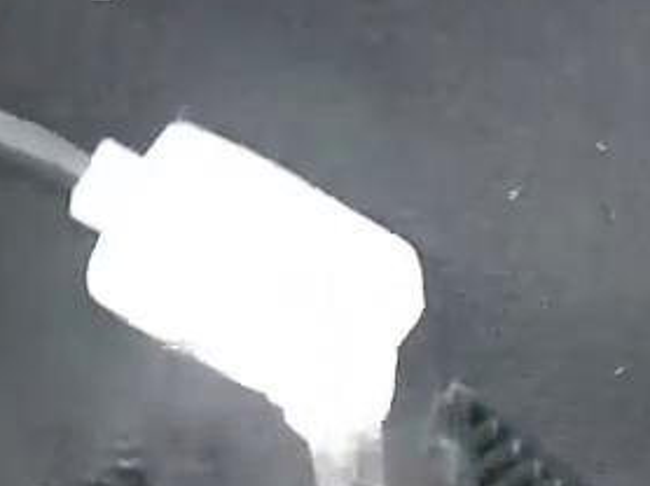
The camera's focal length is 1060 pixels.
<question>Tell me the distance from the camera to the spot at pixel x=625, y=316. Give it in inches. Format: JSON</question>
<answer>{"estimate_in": 7.4}</answer>
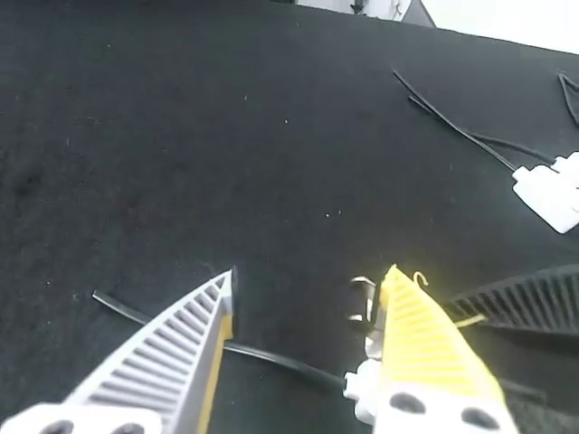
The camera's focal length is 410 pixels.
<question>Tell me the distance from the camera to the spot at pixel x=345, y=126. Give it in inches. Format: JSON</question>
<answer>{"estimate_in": 13.0}</answer>
